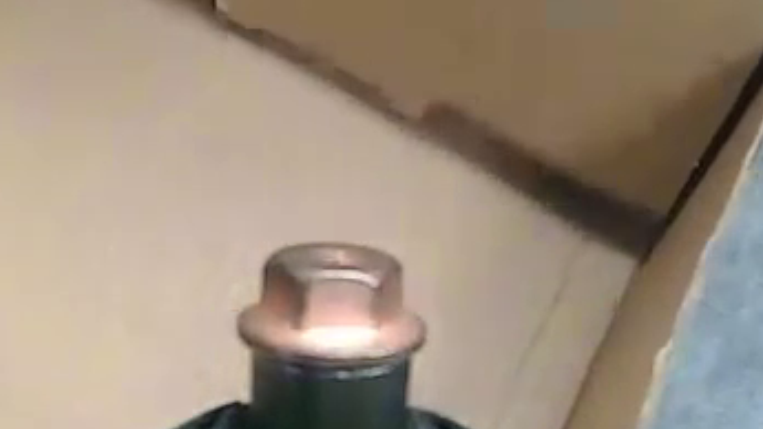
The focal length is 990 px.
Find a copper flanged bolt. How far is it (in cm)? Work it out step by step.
Position in the image: (330, 308)
Opposite edges: (331, 244), (331, 363)
Apparent size = 363 - 244 = 119 px
Physical size ≈ 1.4 cm
Depth = focal length × physical size / apparent size = 990 × 1.4 / 119 = 11.6 cm
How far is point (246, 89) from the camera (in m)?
0.202
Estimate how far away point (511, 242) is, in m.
0.193
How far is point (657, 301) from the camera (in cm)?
15.3
